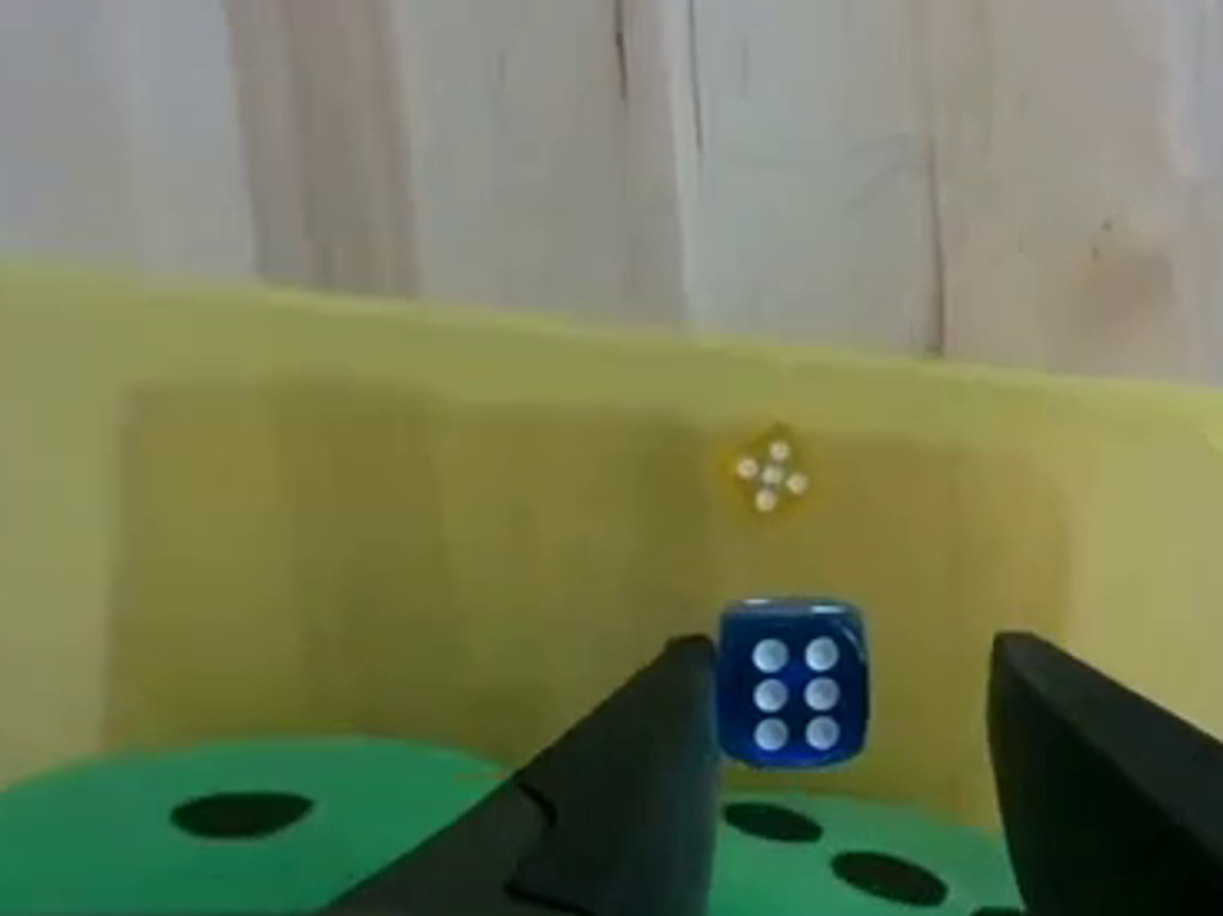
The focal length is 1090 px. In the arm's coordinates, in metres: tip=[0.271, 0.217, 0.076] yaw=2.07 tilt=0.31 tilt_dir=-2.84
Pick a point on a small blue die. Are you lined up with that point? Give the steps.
Small blue die: pixel (788, 684)
Spot straight below the gripper: (855, 660)
Offset right in the image ≈ -0.008 m
Offset up in the image ≈ -0.002 m
Image right, in the arm's axes = (cos(yaw), sin(yaw)) = (cos(2.07), sin(2.07)) = (-0.479, 0.878)
Image up, in the arm's axes = (-sin(yaw), cos(yaw)) = (-0.878, -0.479)
Move = offset right · image right + offset up · image up = -0.008 · (-0.479, 0.878) + (-0.002) · (-0.878, -0.479) = (0.006, -0.006) m
Target = tip + move = (0.271, 0.217) + (0.006, -0.006) = (0.277, 0.211) m
Length of the move = √(0.006² + (-0.006)²) = 0.008 m
Lined up (within 0.02 m)? 0.008 < 0.02, so yes
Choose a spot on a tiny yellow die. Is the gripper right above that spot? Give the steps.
Tiny yellow die: pixel (771, 474)
Spot straight below the gripper: (855, 660)
Offset right in the image ≈ -0.006 m
Offset up in the image ≈ 0.020 m
Image right, in the arm's axes = (cos(yaw), sin(yaw)) = (cos(2.07), sin(2.07)) = (-0.479, 0.878)
Image up, in the arm's axes = (-sin(yaw), cos(yaw)) = (-0.878, -0.479)
Move = offset right · image right + offset up · image up = -0.006 · (-0.479, 0.878) + 0.020 · (-0.878, -0.479) = (-0.015, -0.015) m
Target = tip + move = (0.271, 0.217) + (-0.015, -0.015) = (0.256, 0.202) m
Length of the move = √((-0.015)² + (-0.015)²) = 0.021 m
Lined up (within 0.02 m)? 0.021 ≥ 0.02, so no
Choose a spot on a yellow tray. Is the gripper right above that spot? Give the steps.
Yellow tray: pixel (551, 458)
Spot straight below the gripper: (855, 660)
Offset right in the image ≈ -0.044 m
Offset up in the image ≈ 0.023 m
Image right, in the arm's axes = (cos(yaw), sin(yaw)) = (cos(2.07), sin(2.07)) = (-0.479, 0.878)
Image up, in the arm's axes = (-sin(yaw), cos(yaw)) = (-0.878, -0.479)
Move = offset right · image right + offset up · image up = -0.044 · (-0.479, 0.878) + 0.023 · (-0.878, -0.479) = (0.001, -0.050) m
Target = tip + move = (0.271, 0.217) + (0.001, -0.050) = (0.272, 0.167) m
Length of the move = √(0.001² + (-0.050)²) = 0.050 m
Lined up (within 0.02 m)? 0.050 ≥ 0.02, so no
